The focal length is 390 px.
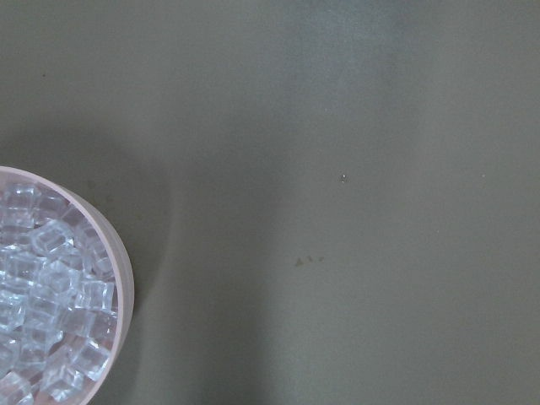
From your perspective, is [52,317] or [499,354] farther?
[499,354]

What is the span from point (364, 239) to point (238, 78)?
190mm

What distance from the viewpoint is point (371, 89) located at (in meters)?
0.361

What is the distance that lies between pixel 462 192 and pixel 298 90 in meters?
0.177

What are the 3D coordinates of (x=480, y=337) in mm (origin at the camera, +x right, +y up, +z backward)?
(190, -124, -352)

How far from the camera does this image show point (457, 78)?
35.8 centimetres

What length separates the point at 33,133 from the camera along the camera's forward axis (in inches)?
14.74

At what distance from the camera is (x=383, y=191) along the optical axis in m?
0.358

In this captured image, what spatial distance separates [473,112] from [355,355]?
0.811 ft

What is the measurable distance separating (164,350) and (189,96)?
0.239 metres

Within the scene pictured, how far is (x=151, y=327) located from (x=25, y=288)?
11.2 centimetres

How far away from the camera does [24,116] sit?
1.231 ft

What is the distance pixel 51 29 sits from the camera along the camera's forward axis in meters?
0.376

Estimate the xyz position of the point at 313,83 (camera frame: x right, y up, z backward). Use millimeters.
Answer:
(40, 109, -363)

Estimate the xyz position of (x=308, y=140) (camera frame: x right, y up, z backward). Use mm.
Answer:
(35, 57, -362)

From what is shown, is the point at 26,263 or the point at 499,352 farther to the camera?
the point at 499,352

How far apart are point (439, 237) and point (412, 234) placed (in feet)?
0.080

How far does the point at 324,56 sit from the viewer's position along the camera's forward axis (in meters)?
0.363

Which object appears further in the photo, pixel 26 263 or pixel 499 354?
pixel 499 354

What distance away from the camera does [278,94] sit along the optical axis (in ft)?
1.196

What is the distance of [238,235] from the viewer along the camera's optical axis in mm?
363
